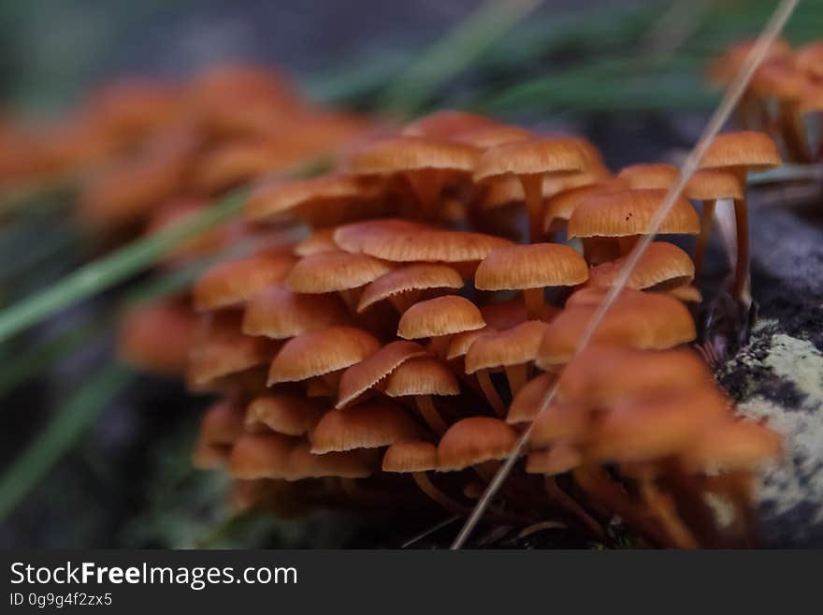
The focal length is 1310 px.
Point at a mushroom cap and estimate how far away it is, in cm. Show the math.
Position in the image: (415, 242)
Edge pixels: (335, 237), (511, 244)
Span in pixels = √((511 − 335)² + (244 − 237)²) = 176 px
True span ≈ 2.0 cm
Depth = focal length × true span ÷ span in pixels = 1310 × 2.0 ÷ 176 = 14.9 cm
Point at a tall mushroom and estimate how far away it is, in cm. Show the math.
Position in the image: (740, 165)
Edge pixels: (740, 298), (743, 131)
Span in pixels = √((743 − 740)² + (298 − 131)²) = 167 px
True span ≈ 1.8 cm
Depth = focal length × true span ÷ span in pixels = 1310 × 1.8 ÷ 167 = 14.1 cm
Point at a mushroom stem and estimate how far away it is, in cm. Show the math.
Position in the image: (741, 248)
Edge pixels: (739, 300), (742, 198)
Span in pixels = √((742 − 739)² + (300 − 198)²) = 102 px
True span ≈ 1.2 cm
Depth = focal length × true span ÷ span in pixels = 1310 × 1.2 ÷ 102 = 15.4 cm
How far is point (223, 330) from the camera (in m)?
0.168
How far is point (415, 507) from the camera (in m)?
0.160
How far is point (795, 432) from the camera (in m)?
0.139
